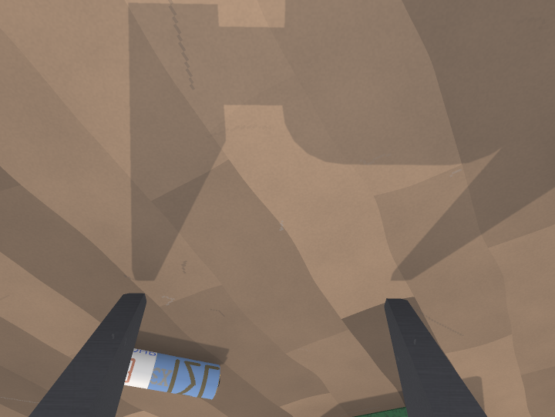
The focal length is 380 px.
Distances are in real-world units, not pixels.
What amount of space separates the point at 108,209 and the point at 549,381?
0.709 ft

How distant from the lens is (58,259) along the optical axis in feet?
0.44

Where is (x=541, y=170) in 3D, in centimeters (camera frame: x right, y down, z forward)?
(7.9, -1.1, 11.5)

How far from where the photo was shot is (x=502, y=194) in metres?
0.12

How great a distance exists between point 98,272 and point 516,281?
0.15 m

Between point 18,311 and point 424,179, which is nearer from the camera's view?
point 424,179

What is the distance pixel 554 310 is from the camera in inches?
6.12

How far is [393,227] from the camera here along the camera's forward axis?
0.13 m

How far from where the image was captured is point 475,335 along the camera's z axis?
0.17 meters

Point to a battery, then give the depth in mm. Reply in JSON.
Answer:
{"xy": [173, 374], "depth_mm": 159}

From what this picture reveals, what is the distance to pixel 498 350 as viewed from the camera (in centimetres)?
17.2

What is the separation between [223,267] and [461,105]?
0.09m

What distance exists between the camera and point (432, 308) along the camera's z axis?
0.15 meters

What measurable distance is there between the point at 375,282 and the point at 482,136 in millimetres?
63

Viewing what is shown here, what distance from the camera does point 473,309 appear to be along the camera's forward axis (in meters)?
0.15

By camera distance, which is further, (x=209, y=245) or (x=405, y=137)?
(x=209, y=245)

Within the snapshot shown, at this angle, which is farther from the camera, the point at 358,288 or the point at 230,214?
the point at 358,288

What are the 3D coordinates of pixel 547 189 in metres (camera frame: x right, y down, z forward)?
(0.084, -0.006, 0.119)
